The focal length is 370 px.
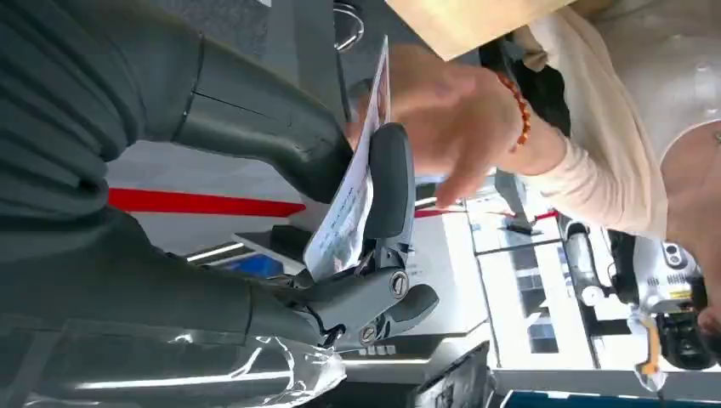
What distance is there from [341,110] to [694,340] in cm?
166.5

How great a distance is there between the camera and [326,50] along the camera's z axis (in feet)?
4.127

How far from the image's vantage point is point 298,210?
1140mm

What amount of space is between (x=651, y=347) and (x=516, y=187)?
2.048 metres

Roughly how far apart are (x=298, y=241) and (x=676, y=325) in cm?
157.5

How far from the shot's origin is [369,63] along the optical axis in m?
2.047

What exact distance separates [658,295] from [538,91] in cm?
106.7

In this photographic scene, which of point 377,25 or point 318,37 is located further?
point 377,25

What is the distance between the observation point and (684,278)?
1384mm

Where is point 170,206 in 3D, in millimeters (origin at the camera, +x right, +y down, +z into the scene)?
(-474, -1, 911)

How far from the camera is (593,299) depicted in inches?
62.73

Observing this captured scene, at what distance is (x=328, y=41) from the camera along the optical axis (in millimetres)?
1271

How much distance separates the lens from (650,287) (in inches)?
56.99

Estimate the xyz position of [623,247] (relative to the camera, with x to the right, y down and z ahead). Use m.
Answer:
(1.120, 0.176, 1.554)

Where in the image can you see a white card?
(350,200)

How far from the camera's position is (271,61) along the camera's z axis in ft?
3.876
